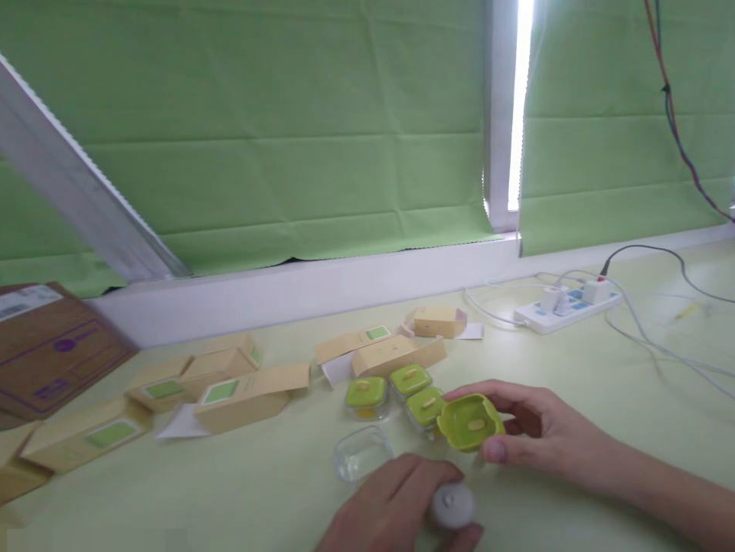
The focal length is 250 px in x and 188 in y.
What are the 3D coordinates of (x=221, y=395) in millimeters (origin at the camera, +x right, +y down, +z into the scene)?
(-167, 188, 343)

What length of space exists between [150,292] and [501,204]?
81.7 centimetres

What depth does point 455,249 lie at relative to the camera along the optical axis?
0.554 metres

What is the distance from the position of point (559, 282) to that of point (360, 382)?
0.361 metres

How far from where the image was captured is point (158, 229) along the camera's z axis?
0.633 metres

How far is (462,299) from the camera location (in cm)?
52.7

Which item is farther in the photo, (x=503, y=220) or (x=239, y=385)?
(x=503, y=220)

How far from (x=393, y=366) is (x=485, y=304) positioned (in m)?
0.261

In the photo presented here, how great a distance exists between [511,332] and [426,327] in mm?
147

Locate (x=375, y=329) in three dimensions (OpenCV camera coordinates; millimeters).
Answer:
(15, 115, 408)

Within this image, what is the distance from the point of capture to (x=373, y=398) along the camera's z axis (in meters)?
0.285

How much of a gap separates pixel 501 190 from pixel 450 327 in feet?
1.490

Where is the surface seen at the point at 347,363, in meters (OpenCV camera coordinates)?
(-0.024, 0.164, 0.366)

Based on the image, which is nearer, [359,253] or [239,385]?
[239,385]

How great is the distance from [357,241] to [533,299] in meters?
0.425

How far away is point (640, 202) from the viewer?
0.486m

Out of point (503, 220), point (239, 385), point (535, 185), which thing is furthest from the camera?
point (503, 220)

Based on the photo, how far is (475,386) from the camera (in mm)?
204

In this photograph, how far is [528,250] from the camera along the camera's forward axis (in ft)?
1.758

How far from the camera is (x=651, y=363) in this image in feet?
0.831

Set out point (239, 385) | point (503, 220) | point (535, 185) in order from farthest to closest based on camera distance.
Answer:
point (503, 220), point (535, 185), point (239, 385)

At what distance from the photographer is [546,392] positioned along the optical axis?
7.06 inches
